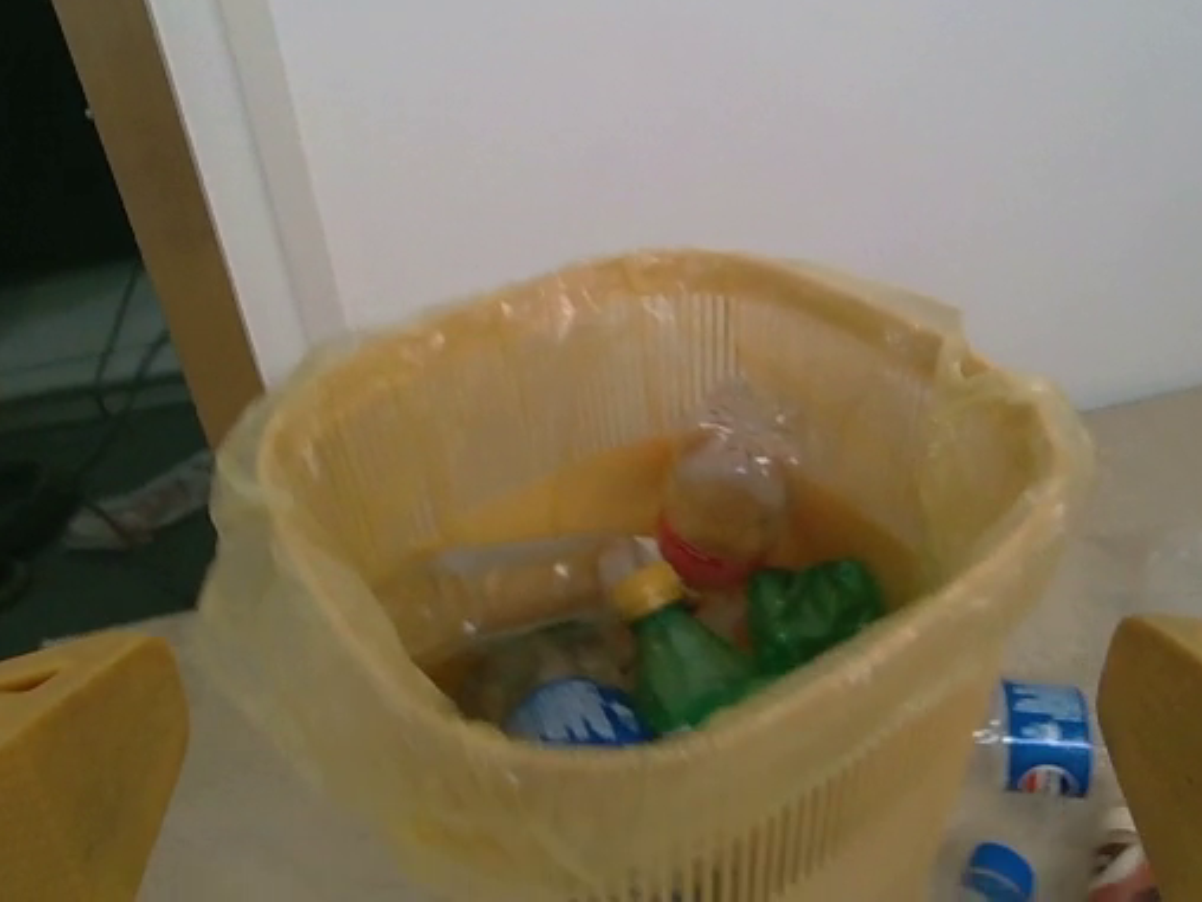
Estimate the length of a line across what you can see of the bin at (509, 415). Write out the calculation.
True span ~ 26.3 cm
Edge pixels: (211, 576), (1047, 576)
Apparent span = 1047 - 211 = 836 px
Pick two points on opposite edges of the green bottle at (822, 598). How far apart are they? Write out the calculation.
True span ~ 6.3 cm
Edge pixels: (750, 630), (874, 577)
Apparent span = sqrt((874 - 750)**2 + (630 - 577)**2) = 135 px
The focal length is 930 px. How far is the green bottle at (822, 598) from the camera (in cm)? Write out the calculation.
Distance = focal length * true span / apparent span = 930 * 6.3 / 135 = 43.4 cm
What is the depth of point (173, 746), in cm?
9.5
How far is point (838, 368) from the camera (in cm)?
41.1
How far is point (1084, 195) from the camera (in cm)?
71.7
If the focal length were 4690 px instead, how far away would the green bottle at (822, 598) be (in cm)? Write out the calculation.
Distance = focal length * true span / apparent span = 4690 * 6.3 / 135 = 218.9 cm
